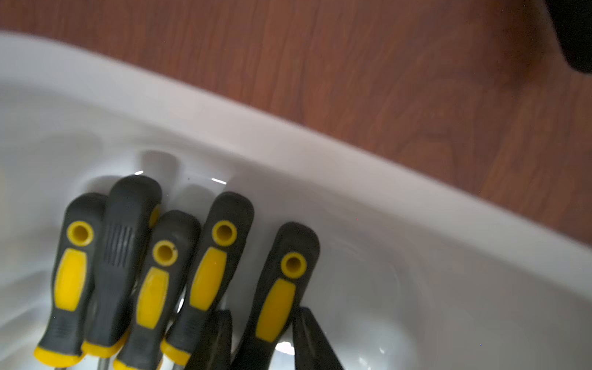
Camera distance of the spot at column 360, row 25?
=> 3.7 inches
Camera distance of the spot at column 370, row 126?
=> 3.9 inches
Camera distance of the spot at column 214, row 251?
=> 3.3 inches
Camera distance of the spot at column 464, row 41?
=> 3.9 inches
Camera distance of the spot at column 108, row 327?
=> 3.2 inches
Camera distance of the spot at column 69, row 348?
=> 3.2 inches
